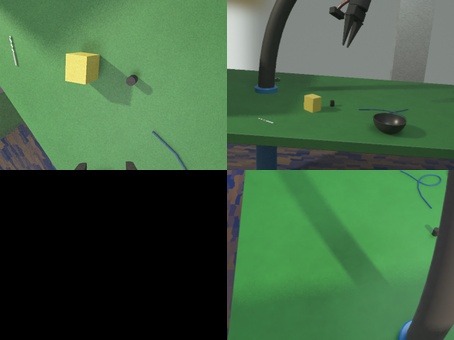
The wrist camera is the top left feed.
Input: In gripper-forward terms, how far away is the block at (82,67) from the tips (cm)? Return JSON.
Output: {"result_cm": 19.1}
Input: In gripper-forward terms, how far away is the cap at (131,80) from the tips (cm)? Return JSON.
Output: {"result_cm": 19.3}
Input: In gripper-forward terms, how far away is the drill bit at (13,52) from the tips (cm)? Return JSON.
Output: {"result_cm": 29.1}
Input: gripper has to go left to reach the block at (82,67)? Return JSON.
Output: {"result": true}
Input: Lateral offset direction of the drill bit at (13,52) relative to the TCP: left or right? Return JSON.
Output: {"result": "left"}
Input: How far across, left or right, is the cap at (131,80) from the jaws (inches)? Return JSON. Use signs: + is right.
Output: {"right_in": 1.2}
